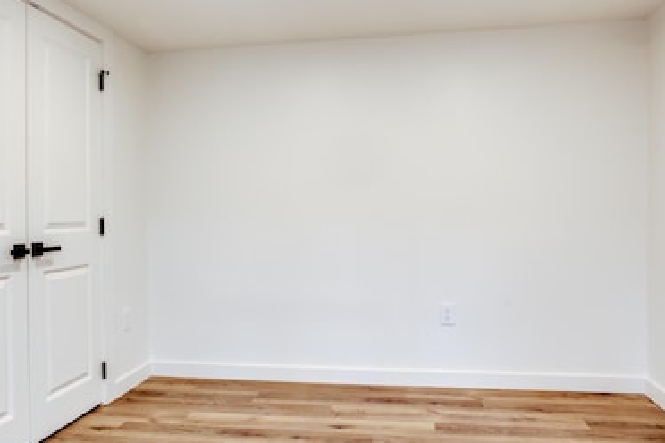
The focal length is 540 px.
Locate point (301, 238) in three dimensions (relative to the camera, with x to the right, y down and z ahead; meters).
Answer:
(-0.20, 0.10, 3.30)

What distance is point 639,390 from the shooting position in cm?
312

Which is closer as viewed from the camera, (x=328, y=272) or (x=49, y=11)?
(x=49, y=11)

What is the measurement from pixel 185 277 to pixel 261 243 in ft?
1.82

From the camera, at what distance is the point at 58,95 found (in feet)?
8.07

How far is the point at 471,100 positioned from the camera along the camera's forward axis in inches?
125

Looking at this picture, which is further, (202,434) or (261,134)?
(261,134)

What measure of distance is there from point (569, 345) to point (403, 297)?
97cm

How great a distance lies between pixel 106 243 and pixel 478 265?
212 cm

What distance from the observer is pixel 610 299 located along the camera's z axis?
312cm

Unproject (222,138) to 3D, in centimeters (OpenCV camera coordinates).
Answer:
(-70, -52, 334)

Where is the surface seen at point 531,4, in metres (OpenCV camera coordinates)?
(0.99, -1.09, 2.76)

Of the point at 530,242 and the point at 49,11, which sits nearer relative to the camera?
the point at 49,11

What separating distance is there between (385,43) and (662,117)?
1.52 meters

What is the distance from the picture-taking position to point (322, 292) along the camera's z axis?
330 centimetres

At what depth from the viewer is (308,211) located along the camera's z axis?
130 inches

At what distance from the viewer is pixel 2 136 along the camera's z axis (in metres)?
2.10

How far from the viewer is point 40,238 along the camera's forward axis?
7.66ft

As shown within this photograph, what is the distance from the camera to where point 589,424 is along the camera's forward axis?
2688mm

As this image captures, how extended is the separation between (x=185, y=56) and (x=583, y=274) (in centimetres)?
272

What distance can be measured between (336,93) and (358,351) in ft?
5.16
